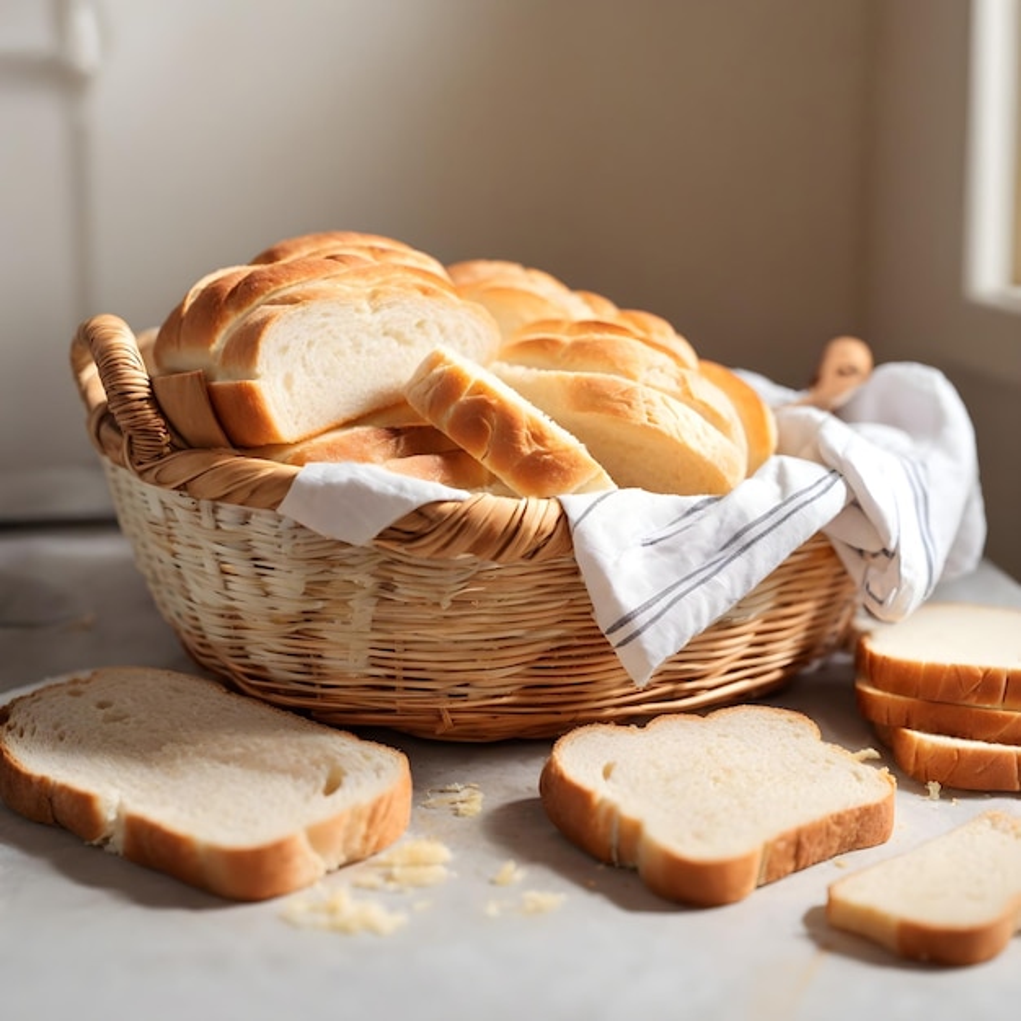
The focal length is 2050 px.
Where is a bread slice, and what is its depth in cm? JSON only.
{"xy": [713, 800], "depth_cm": 73.6}
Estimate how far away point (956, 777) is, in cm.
78.8
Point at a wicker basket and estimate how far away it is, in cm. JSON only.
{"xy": [411, 591], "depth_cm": 78.0}
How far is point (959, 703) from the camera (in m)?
0.815
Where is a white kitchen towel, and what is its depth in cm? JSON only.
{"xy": [749, 529], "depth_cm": 79.7}
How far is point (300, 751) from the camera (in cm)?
76.7
